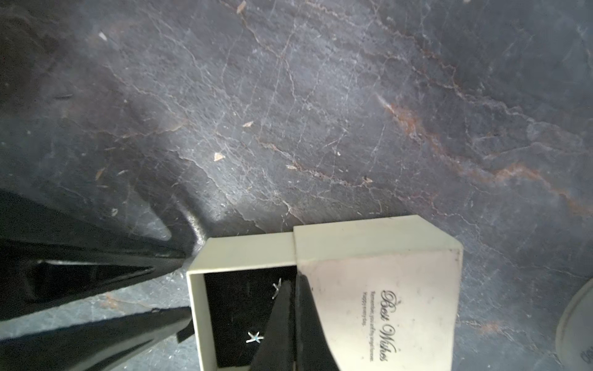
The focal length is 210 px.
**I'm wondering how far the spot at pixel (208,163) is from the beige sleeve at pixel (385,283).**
Approx. 110mm

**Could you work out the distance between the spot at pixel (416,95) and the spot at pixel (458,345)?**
Approx. 178mm

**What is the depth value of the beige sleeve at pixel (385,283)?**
Approx. 99mm

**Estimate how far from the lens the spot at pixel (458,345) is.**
Approx. 160mm

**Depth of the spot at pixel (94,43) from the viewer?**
Approx. 104mm

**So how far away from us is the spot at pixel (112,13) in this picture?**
Approx. 102mm

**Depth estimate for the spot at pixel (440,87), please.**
Approx. 121mm

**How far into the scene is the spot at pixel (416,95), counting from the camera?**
Approx. 121mm

